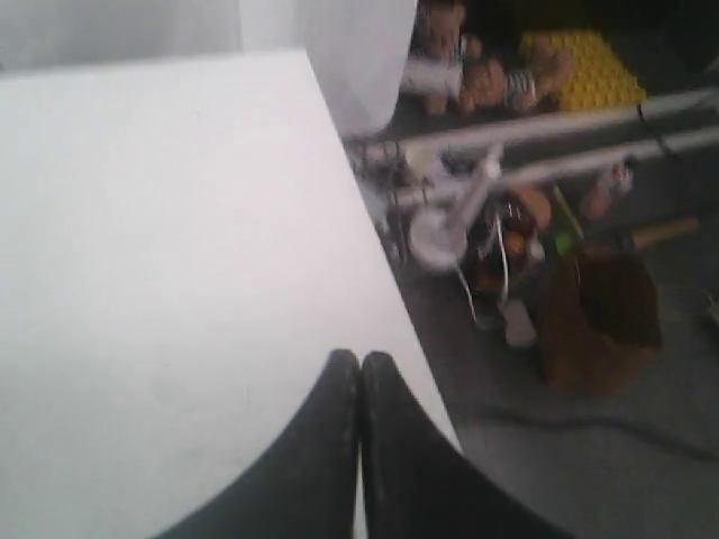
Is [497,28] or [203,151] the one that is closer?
[203,151]

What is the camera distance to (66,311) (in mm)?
425

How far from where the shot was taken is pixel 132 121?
52.0cm

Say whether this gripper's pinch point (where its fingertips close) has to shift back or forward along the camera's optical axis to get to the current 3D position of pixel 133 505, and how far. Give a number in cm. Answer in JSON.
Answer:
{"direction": "forward", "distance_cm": 25.0}

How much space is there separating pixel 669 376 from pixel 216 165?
5.229 ft

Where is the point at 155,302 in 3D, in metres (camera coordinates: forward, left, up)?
(0.442, 0.161, -0.045)

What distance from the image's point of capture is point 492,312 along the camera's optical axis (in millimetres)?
1627

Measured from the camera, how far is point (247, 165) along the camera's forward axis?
52.3 cm

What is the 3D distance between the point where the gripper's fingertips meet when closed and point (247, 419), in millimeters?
318

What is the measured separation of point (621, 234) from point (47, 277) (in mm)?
1687

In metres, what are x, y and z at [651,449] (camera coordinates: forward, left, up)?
(1.499, -0.785, -0.547)

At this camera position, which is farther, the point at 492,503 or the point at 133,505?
the point at 133,505

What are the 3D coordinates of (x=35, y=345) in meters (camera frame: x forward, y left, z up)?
(0.409, 0.236, -0.073)

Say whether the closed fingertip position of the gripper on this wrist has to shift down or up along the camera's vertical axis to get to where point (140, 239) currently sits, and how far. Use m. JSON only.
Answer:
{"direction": "up", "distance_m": 0.037}

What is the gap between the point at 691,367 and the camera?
5.462 feet

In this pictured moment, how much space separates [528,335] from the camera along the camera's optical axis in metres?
1.583

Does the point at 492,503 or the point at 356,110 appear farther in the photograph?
the point at 356,110

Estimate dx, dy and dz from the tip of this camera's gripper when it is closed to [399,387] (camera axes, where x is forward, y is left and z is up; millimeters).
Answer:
(-21, -8, 7)

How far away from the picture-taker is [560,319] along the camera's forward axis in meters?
1.468

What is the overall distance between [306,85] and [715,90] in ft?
6.649

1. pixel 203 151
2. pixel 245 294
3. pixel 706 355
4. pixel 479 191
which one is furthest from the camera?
pixel 706 355

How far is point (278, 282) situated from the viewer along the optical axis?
1.547 feet

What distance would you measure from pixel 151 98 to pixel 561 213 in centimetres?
137.5

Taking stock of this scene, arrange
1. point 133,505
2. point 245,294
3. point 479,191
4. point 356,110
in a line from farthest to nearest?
point 479,191 → point 356,110 → point 245,294 → point 133,505

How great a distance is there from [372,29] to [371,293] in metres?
0.412

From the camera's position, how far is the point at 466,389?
4.906 feet

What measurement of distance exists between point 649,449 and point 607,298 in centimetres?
42.5
